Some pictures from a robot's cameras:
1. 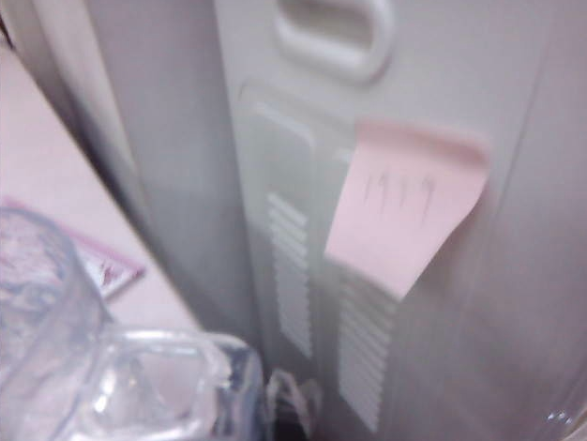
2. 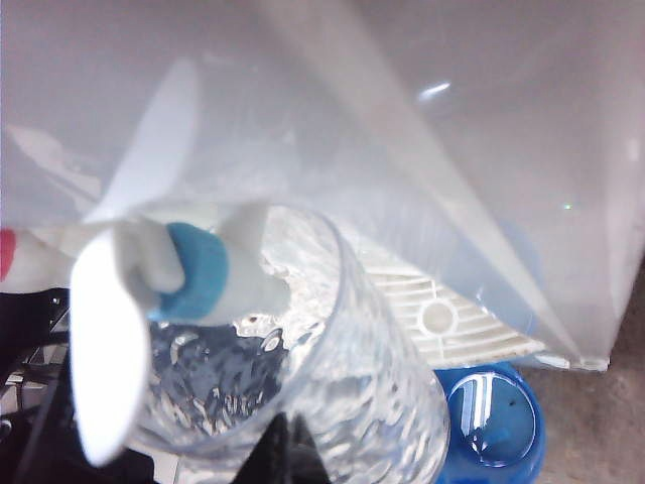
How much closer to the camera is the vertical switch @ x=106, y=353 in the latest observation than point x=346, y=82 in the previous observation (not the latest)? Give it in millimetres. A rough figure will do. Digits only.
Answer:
124
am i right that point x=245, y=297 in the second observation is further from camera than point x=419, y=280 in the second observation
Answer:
nope
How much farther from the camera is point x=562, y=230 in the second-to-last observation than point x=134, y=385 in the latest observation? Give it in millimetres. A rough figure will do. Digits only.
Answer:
71
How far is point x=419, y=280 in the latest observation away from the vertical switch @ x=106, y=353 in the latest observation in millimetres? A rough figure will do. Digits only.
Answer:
221
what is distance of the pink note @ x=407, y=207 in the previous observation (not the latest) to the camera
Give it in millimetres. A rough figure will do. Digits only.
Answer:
183
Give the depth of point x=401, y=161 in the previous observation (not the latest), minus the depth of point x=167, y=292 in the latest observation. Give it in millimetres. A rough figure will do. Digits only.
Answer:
88
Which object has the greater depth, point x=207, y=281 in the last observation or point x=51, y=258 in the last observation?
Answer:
point x=51, y=258 in the last observation
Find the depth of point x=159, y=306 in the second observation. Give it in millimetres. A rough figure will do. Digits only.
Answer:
101
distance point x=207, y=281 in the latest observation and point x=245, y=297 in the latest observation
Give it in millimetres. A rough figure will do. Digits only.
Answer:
16
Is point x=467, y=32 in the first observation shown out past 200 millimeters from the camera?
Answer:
nope
